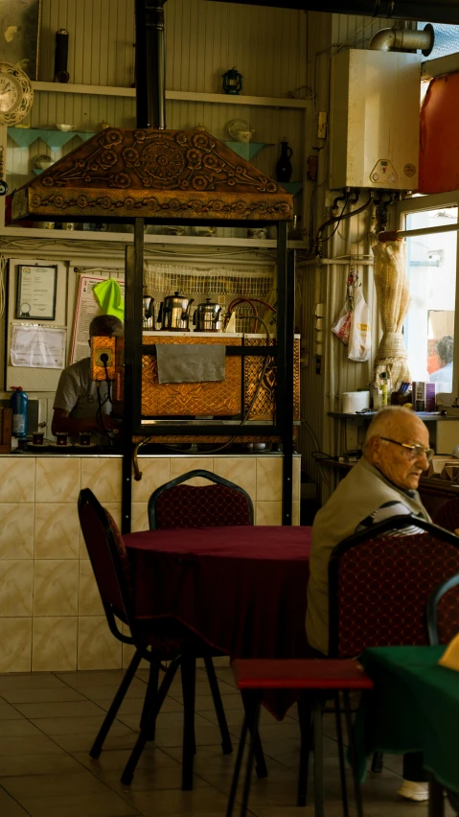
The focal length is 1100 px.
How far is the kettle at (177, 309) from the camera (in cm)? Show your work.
Endpoints: (175, 291), (175, 331)
Real span ≈ 21.6 cm
Apparent span = 331 − 291 = 40 px
Distance = focal length × real span ÷ apparent span = 1100 × 21.6 ÷ 40 = 594.0 cm
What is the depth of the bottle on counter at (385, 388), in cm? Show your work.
Endpoints: (384, 370), (384, 406)
Real span ≈ 25.3 cm
Apparent span = 406 − 370 = 36 px
Distance = focal length × real span ÷ apparent span = 1100 × 25.3 ÷ 36 = 773.1 cm
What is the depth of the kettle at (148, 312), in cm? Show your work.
Endpoints: (148, 295), (148, 330)
Real span ≈ 19.5 cm
Apparent span = 330 − 295 = 35 px
Distance = focal length × real span ÷ apparent span = 1100 × 19.5 ÷ 35 = 612.9 cm
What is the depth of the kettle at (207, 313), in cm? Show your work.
Endpoints: (207, 298), (207, 332)
Real span ≈ 18.5 cm
Apparent span = 332 − 298 = 34 px
Distance = focal length × real span ÷ apparent span = 1100 × 18.5 ÷ 34 = 598.5 cm
